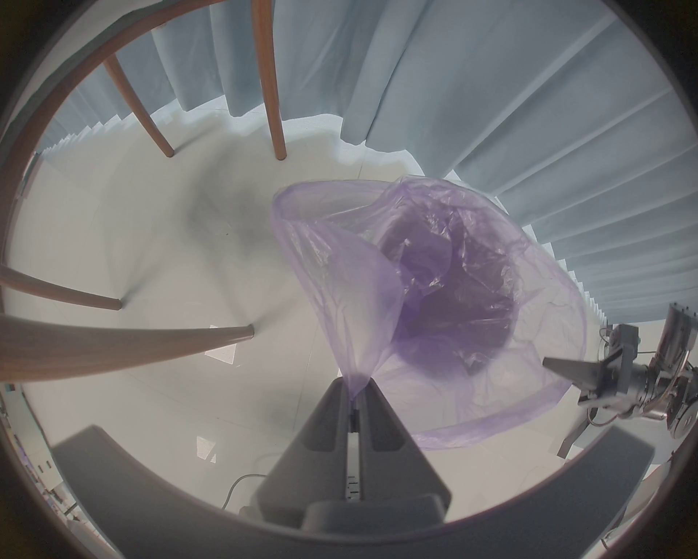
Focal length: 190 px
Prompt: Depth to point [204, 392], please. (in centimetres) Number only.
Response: 30.8

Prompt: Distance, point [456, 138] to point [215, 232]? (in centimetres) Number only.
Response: 58.4

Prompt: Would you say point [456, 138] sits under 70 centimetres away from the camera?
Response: Yes.

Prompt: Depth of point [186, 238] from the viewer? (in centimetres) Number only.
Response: 34.3

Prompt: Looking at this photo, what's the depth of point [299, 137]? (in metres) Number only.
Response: 0.435

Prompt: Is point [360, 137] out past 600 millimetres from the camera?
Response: No.

